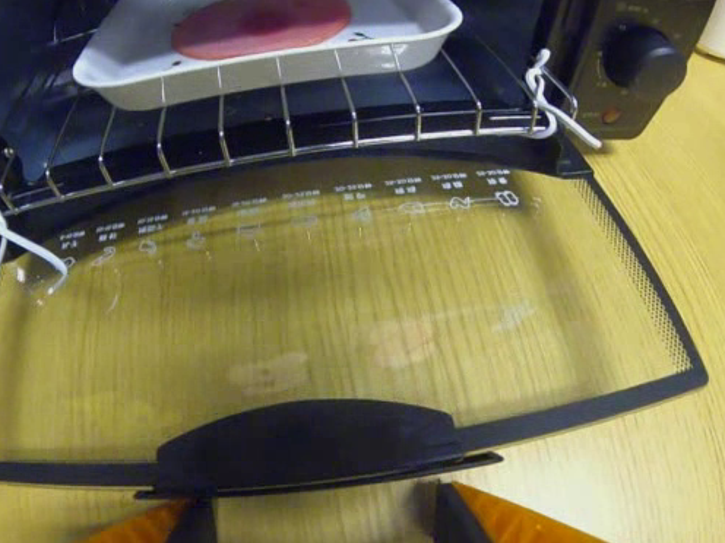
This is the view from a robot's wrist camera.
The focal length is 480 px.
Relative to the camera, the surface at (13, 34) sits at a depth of 16.1 centimetres.
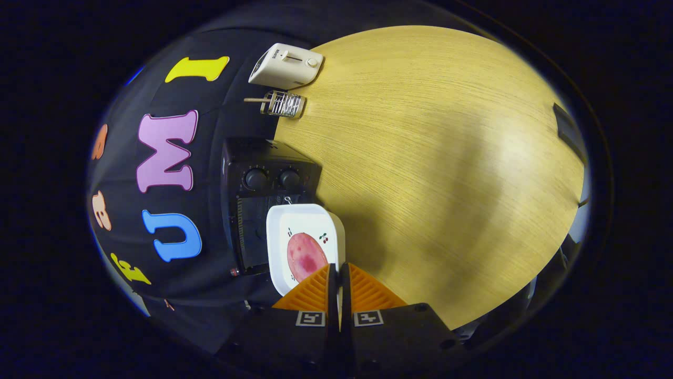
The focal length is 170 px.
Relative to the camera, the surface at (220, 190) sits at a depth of 61.6 centimetres.
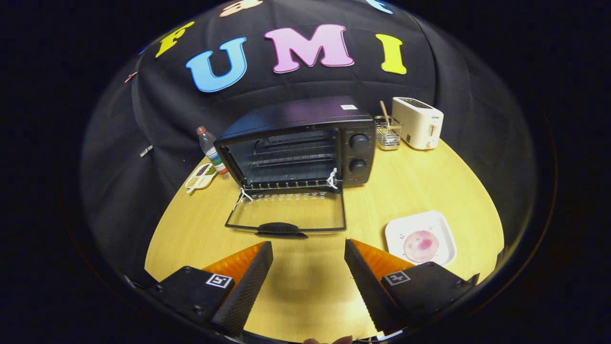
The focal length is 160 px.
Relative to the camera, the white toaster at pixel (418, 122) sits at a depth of 37.8 centimetres.
